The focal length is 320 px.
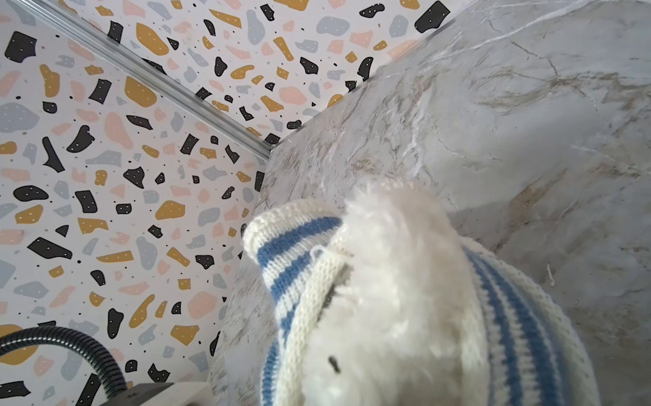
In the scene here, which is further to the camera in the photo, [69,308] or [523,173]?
[69,308]

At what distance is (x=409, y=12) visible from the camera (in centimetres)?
55.3

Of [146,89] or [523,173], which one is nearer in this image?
[523,173]

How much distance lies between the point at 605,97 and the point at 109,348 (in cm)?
81.2

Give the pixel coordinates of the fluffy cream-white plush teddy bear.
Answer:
(394,288)

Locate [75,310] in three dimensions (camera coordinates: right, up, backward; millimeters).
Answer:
(-445, -182, -604)

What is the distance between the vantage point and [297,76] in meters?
0.712

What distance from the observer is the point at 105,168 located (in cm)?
69.3

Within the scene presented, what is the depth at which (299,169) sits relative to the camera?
2.292 ft

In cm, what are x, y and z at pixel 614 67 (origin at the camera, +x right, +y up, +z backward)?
(26.8, 11.7, -28.4)

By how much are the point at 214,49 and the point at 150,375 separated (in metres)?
0.626

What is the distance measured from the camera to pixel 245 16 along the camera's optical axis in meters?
0.629

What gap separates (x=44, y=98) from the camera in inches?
26.05

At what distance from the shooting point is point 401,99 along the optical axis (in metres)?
0.523

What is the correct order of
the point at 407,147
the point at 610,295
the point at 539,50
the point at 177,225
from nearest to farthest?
1. the point at 610,295
2. the point at 539,50
3. the point at 407,147
4. the point at 177,225

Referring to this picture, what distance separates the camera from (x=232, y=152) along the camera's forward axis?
0.874 metres

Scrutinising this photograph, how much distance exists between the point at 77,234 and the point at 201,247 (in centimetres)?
22.1

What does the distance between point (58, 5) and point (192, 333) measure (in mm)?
661
